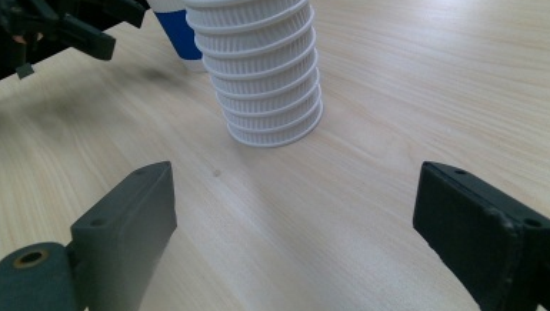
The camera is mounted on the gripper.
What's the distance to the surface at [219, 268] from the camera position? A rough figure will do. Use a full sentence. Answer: Seen from the camera, the surface at [219, 268] lies at a depth of 17 centimetres.
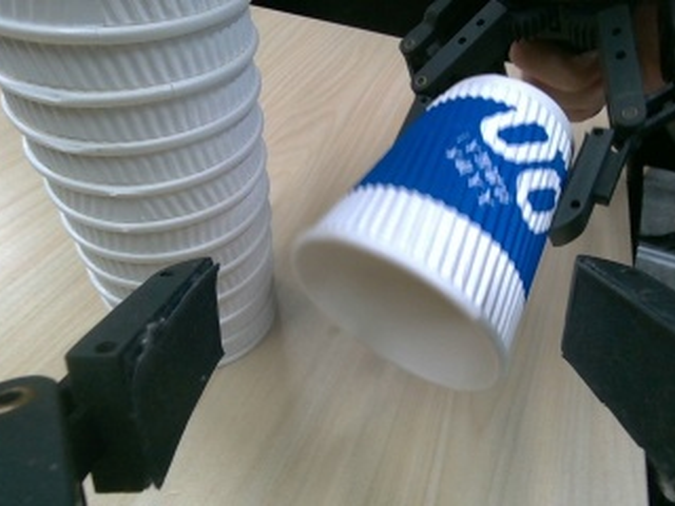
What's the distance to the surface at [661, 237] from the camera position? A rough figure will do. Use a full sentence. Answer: Seen from the camera, the surface at [661, 237] lies at a depth of 122 centimetres.
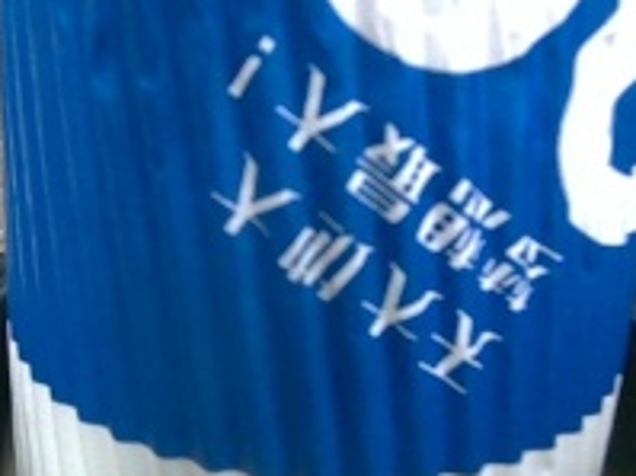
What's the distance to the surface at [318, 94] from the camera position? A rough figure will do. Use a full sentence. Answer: Seen from the camera, the surface at [318, 94] lies at a depth of 4 centimetres.
